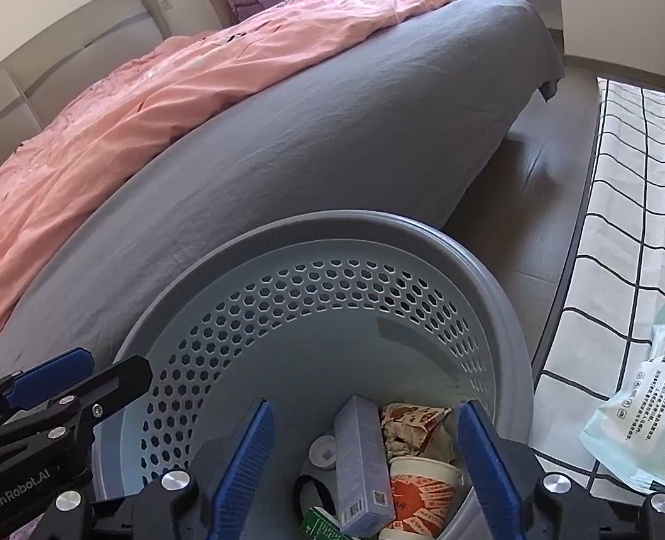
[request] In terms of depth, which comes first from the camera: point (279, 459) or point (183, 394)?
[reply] point (183, 394)
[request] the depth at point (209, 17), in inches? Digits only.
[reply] 79.8
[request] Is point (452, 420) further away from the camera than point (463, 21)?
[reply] No.
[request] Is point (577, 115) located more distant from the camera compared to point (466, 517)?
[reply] Yes.
